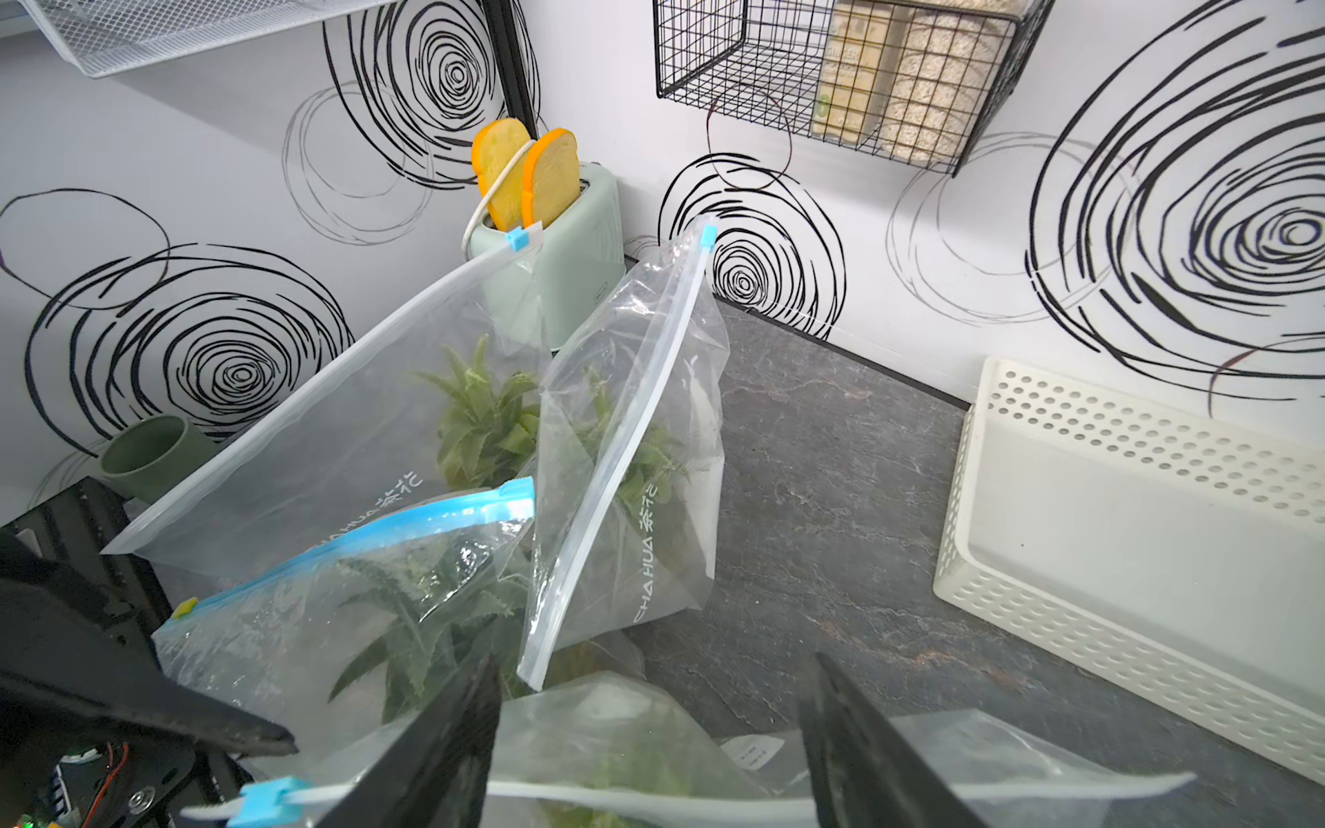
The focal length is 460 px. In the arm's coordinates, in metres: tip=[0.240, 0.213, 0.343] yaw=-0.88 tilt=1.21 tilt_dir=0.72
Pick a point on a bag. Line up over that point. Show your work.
Bag: at (632, 403)
Where the gripper would land: (683, 817)
Gap right in the image ≈ -0.016 m
Gap up in the image ≈ 0.143 m
Image right, in the arm's axes = (cos(yaw), sin(yaw)) = (cos(-0.88), sin(-0.88)) = (0.637, -0.771)
Image up, in the arm's axes = (-sin(yaw), cos(yaw)) = (0.771, 0.637)
Move = gap right × image right + gap up × image up = -0.016 × (0.637, -0.771) + 0.143 × (0.771, 0.637) = (0.100, 0.103) m
Target = tip + move = (0.240, 0.213) + (0.100, 0.103) = (0.340, 0.316) m
Distance to move = √(0.100² + 0.103²) = 0.144 m
Lined up before moving (within 0.02 m)? 0.144 ≥ 0.02, so no
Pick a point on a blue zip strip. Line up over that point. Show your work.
Blue zip strip: at (504, 504)
Where the gripper would land: (683, 817)
Gap right in the image ≈ -0.063 m
Gap up in the image ≈ 0.073 m
Image right, in the arm's axes = (cos(yaw), sin(yaw)) = (cos(-0.88), sin(-0.88)) = (0.637, -0.771)
Image up, in the arm's axes = (-sin(yaw), cos(yaw)) = (0.771, 0.637)
Move = gap right × image right + gap up × image up = -0.063 × (0.637, -0.771) + 0.073 × (0.771, 0.637) = (0.016, 0.095) m
Target = tip + move = (0.240, 0.213) + (0.016, 0.095) = (0.256, 0.308) m
Distance to move = √(0.016² + 0.095²) = 0.096 m
Lined up before moving (within 0.02 m)? 0.096 ≥ 0.02, so no
